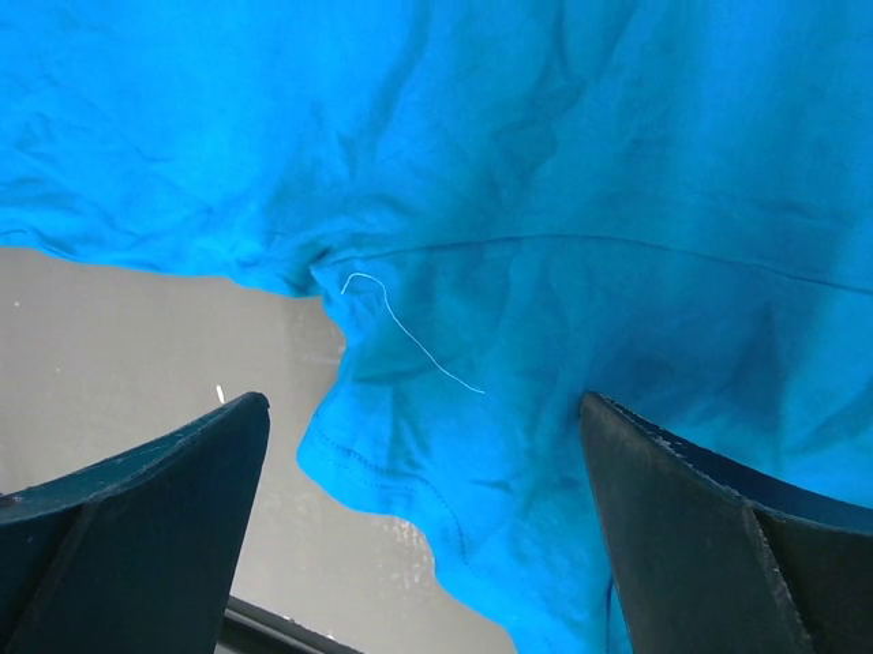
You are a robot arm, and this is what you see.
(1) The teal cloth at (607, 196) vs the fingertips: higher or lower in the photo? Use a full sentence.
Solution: In the photo, the teal cloth at (607, 196) appears higher than the fingertips.
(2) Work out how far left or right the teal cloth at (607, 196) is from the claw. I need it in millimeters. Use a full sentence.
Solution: The horizontal offset in the image from the tool tip to the teal cloth at (607, 196) is 47 millimeters right.
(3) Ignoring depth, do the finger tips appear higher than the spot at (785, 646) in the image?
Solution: Yes.
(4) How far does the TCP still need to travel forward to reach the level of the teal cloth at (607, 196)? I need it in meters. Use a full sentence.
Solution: The along-axis distance from the fingertips to the teal cloth at (607, 196) works out to 0.032 meters.
